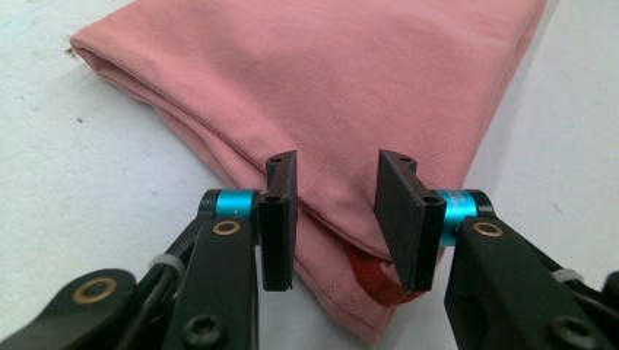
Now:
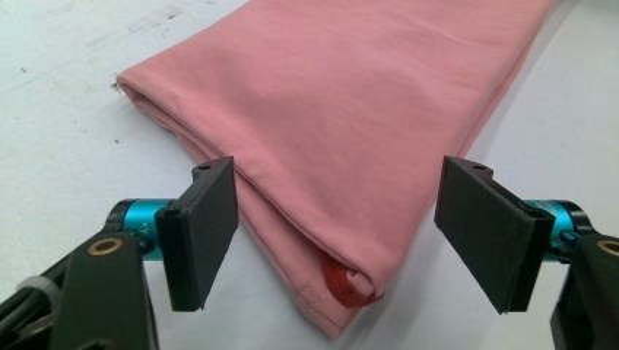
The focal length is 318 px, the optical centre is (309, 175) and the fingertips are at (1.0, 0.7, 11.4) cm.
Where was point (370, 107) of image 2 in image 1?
[388, 61]
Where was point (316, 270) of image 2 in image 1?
[343, 265]
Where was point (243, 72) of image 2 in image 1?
[230, 27]
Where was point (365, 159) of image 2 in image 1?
[389, 126]
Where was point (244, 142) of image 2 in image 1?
[243, 115]
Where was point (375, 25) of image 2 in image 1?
out of view
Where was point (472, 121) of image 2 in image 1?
[502, 75]
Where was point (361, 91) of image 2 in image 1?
[375, 42]
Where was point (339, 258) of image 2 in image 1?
[369, 249]
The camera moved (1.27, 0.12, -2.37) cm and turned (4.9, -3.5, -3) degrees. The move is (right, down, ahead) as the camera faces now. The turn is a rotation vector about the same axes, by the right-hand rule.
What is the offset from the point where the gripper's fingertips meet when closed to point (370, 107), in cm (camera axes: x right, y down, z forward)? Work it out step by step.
In image 1: (388, 61)
Lens distortion: small
With the camera's turn undone = (388, 61) rotated by (-4.9, 3.5, 3) degrees = (412, 94)
Disparity in x = 412 - 370 = 42 px
Pixels from centre = 412 - 309 = 103 px
Depth = (focal length * move right - pixels from centre * move ahead) / disparity = (318 * 1.27 - 103 * (-2.37)) / 42 = (403.86 - (-244.11)) / 42 = 647.97 / 42 = 15.4 cm
Right of the camera = (x - centre x) * depth / focal length = (370 - 309) * 15.4 / 318 = 3.0 cm
Down from the camera = (y - centre y) * depth / focal length = (107 - 175) * 15.4 / 318 = -3.3 cm
Offset = (right, down, depth) - fingertips = (3.0, -3.3, 15.4) - (1.0, 0.7, 11.4) = (2.0, -4.0, 4.0) cm
Is that point where the fingertips would close? no
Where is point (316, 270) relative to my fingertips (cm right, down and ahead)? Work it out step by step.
In image 1: (343, 265)
Lens distortion: small
With the camera's turn undone = (343, 265) rotated by (-4.9, 3.5, 3) degrees = (358, 298)
Disparity in x = 358 - 316 = 42 px
Pixels from centre = 358 - 309 = 49 px
Depth = (focal length * move right - pixels from centre * move ahead) / disparity = (318 * 1.27 - 49 * (-2.37)) / 42 = (403.86 - (-116.13)) / 42 = 519.99 / 42 = 12.4 cm
Right of the camera = (x - centre x) * depth / focal length = (316 - 309) * 12.4 / 318 = 0.3 cm
Down from the camera = (y - centre y) * depth / focal length = (270 - 175) * 12.4 / 318 = 3.7 cm
Offset = (right, down, depth) - fingertips = (0.3, 3.7, 12.4) - (1.0, 0.7, 11.4) = (-0.7, 3.0, 1.0) cm
Is that point where the fingertips would close? no
